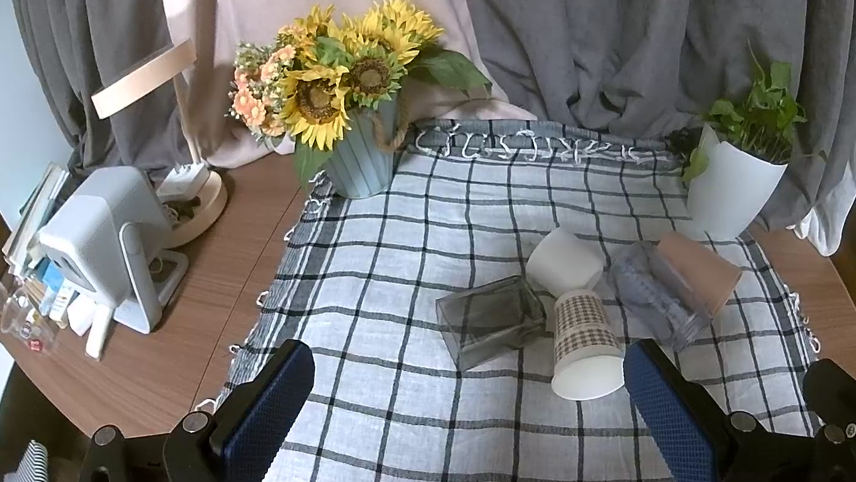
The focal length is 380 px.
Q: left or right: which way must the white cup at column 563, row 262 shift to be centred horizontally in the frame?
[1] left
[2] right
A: [1]
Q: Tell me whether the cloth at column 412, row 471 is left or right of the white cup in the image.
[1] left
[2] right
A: [1]
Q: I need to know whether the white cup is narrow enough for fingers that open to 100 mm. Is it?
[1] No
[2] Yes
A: [2]
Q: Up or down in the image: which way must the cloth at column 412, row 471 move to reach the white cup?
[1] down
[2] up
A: [2]
